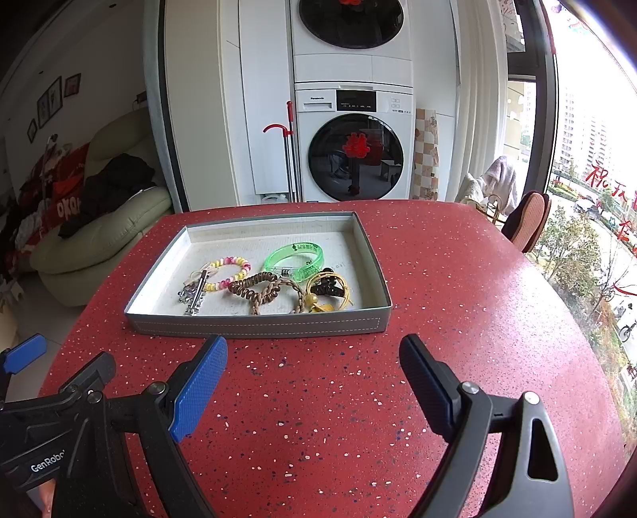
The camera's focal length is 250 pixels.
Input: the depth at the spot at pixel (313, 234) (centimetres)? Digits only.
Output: 38.9
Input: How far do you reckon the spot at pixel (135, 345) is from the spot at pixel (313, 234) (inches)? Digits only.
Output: 12.0
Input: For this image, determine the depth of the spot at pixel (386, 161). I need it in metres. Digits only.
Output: 1.139
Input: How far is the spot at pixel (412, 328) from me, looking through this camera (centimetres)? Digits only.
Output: 23.4
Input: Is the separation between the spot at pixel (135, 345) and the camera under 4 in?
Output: no
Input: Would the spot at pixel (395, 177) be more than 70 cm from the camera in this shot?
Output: yes
